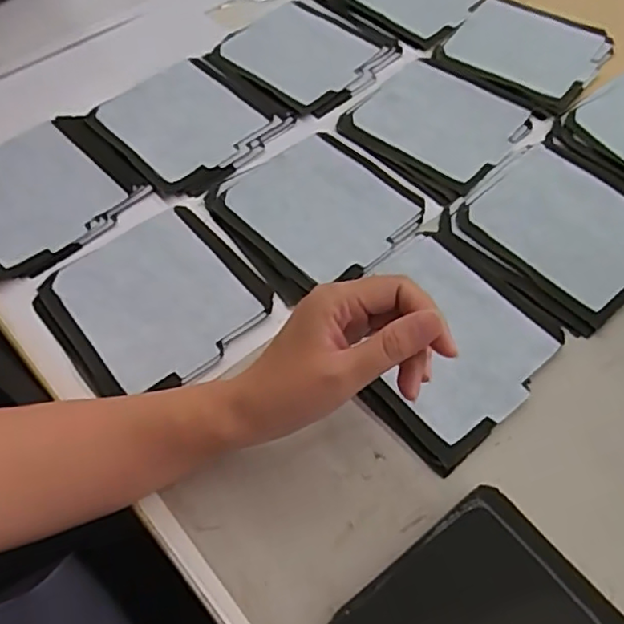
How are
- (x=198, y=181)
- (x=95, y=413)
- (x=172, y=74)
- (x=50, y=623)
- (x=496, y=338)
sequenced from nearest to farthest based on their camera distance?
1. (x=50, y=623)
2. (x=95, y=413)
3. (x=496, y=338)
4. (x=198, y=181)
5. (x=172, y=74)

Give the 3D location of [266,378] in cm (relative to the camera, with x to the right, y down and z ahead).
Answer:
(-2.4, 3.5, 32.5)

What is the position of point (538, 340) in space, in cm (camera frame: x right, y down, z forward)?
(15.4, 1.9, 41.5)

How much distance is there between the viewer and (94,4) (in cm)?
66.8

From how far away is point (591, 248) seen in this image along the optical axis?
45.1 centimetres

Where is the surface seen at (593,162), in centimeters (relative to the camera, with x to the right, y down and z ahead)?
(23.1, -12.3, 50.0)

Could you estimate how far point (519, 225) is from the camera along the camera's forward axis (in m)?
0.47

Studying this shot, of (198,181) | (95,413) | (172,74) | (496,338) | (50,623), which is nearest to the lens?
(50,623)

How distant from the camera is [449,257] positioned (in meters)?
0.46

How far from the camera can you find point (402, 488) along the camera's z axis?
37.1 centimetres

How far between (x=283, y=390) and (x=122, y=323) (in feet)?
0.55

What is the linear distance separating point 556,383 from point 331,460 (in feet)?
0.51

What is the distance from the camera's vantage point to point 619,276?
436 millimetres

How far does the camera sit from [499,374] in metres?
0.40

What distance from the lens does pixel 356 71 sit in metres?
0.58

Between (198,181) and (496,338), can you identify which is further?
(198,181)

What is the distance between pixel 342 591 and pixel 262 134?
369 mm

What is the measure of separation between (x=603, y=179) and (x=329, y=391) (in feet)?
1.03

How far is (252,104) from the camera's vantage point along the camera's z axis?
1.822 ft

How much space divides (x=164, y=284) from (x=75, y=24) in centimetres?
35.1

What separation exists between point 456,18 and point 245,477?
1.617ft

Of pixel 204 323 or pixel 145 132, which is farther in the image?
pixel 145 132

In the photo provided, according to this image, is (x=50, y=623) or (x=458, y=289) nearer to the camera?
(x=50, y=623)
